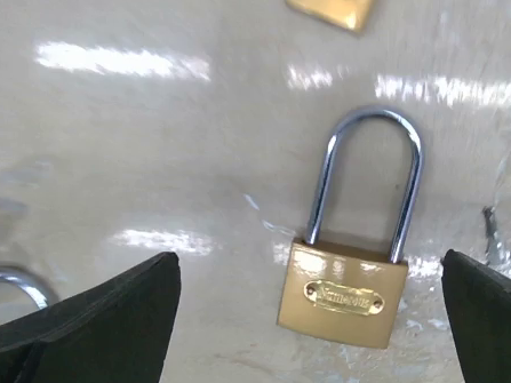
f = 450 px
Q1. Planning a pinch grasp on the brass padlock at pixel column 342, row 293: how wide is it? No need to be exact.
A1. Approximately 5 centimeters

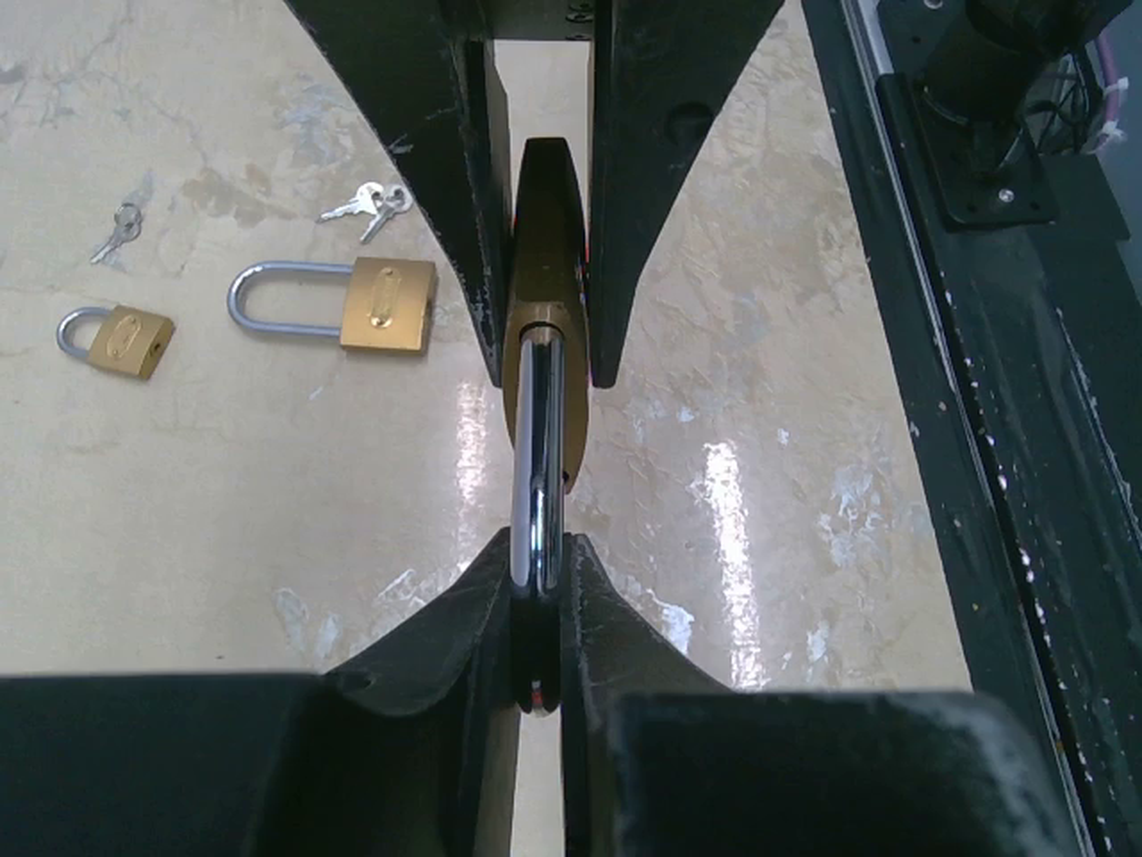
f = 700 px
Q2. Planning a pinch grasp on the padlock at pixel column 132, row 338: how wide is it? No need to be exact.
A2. Approximately 4 centimeters

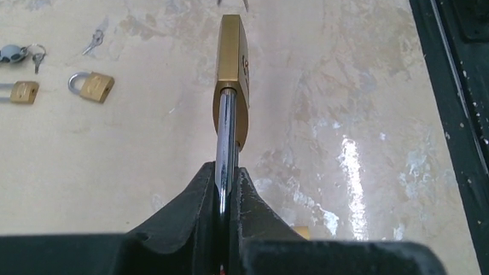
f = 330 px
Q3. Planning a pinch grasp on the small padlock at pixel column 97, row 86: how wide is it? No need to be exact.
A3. Approximately 4 centimeters

